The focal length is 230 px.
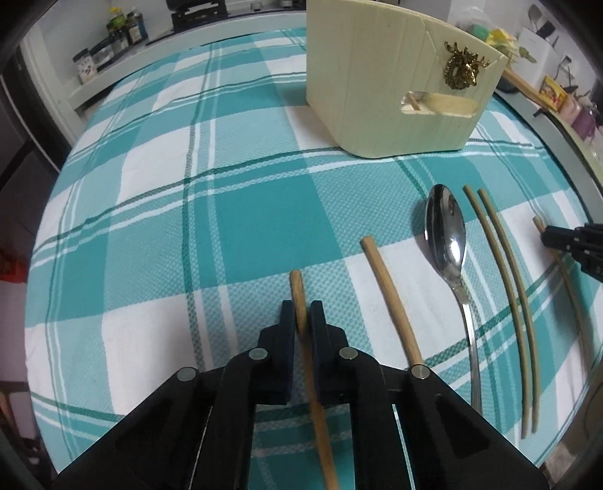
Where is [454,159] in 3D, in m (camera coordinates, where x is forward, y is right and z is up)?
(0.180, 0.152, 0.089)

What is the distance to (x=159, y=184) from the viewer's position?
0.167m

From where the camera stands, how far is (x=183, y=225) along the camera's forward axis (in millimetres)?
149

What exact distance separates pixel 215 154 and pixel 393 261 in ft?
0.534

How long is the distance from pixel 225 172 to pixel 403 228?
0.138m

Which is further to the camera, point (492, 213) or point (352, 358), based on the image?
point (492, 213)

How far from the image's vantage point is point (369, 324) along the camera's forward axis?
0.394 ft

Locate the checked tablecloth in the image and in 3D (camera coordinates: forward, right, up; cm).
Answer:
(158, 211), at (15.5, -11.0, 3.0)

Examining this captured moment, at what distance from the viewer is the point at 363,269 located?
0.441 ft

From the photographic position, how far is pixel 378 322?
120mm

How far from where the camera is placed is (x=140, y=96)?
0.869 ft

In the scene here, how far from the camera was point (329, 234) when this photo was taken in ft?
0.475

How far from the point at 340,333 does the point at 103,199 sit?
236 mm

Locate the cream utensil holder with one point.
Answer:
(380, 86)

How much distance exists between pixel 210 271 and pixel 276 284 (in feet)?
0.137

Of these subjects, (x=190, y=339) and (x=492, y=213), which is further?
(x=492, y=213)

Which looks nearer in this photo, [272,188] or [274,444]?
[274,444]

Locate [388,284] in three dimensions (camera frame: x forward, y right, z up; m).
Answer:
(0.127, 0.052, -0.020)

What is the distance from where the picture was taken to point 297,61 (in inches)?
10.78
